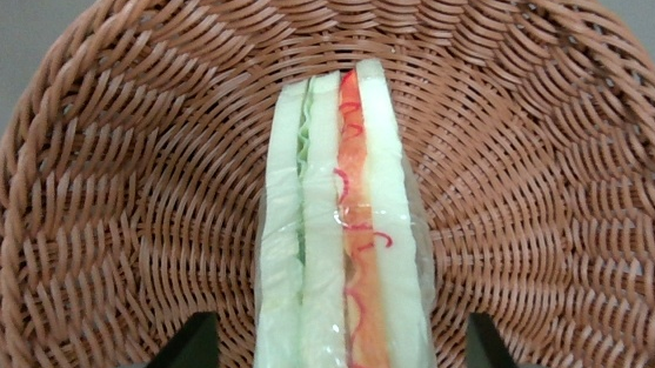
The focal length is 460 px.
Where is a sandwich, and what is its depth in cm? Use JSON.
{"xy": [341, 278], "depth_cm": 13.3}
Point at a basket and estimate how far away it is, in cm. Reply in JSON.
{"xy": [565, 125], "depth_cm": 20.7}
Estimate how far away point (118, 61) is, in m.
0.179
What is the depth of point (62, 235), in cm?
19.4
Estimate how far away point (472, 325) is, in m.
0.139
